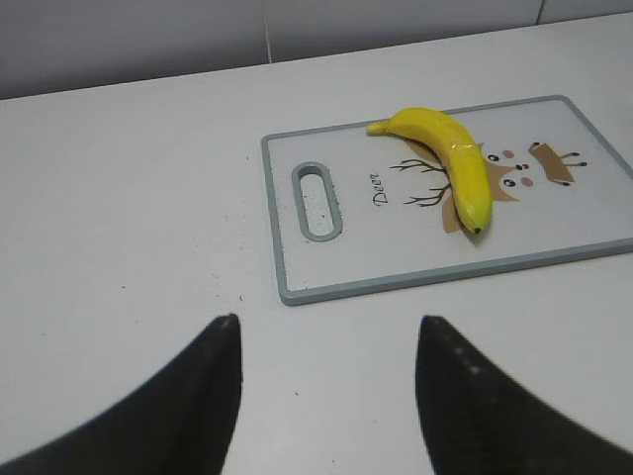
### How far is the banana in front of your fingers, counting only the gripper's forward direction (millimetres)?
385 mm.

### Along the approach direction, how far must the gripper still advance to reach the board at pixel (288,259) (millimetres)?
307 mm.

### Find the left/right offset of the board relative to the tips of the gripper. Answer in millimetres.
Left 33 mm.

### How much lateral travel brings the tool tip in line with the banana (millimetres)?
Right 125 mm.

